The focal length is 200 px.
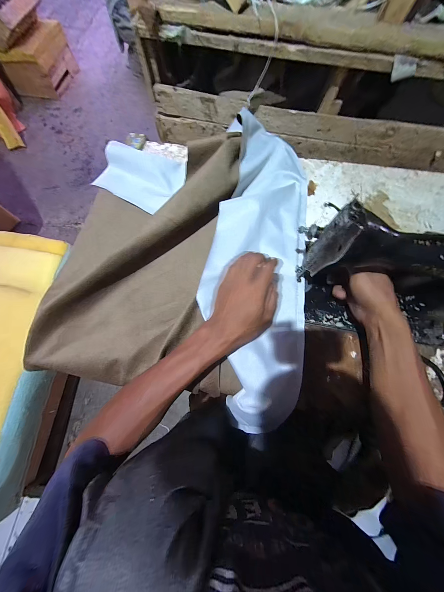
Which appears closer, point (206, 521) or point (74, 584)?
point (74, 584)

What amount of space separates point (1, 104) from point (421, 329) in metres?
2.597

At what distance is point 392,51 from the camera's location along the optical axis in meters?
0.402

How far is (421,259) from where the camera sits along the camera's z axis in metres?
0.252

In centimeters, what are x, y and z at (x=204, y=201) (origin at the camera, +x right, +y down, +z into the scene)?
(-3.4, -19.0, 39.9)

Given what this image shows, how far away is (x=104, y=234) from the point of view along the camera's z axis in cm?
43.1

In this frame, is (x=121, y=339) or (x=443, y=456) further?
(x=121, y=339)

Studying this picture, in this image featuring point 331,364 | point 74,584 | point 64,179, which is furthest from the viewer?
point 64,179

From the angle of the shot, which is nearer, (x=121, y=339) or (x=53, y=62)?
(x=121, y=339)

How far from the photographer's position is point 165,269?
0.421 m

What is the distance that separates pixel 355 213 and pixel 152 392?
340mm

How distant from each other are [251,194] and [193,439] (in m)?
0.526

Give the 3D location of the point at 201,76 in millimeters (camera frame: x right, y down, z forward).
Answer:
(-53, -581, 526)

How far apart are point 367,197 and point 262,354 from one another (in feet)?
1.476

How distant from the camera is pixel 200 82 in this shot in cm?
53.6

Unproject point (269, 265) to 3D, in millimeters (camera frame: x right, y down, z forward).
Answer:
(72, -46, 301)

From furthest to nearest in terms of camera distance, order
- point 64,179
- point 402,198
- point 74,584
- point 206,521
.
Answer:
point 64,179, point 402,198, point 206,521, point 74,584

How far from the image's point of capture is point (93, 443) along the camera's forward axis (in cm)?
23.2

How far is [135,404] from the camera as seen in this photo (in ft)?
0.840

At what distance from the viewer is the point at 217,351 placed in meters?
0.284

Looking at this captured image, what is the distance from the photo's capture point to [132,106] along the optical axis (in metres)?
1.803

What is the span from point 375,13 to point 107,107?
2123 millimetres

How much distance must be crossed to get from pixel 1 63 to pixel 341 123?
249.0 cm
